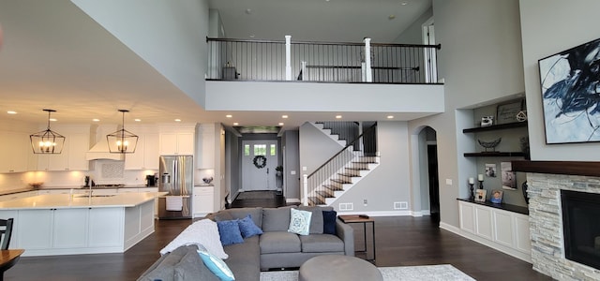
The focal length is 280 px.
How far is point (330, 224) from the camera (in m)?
4.28
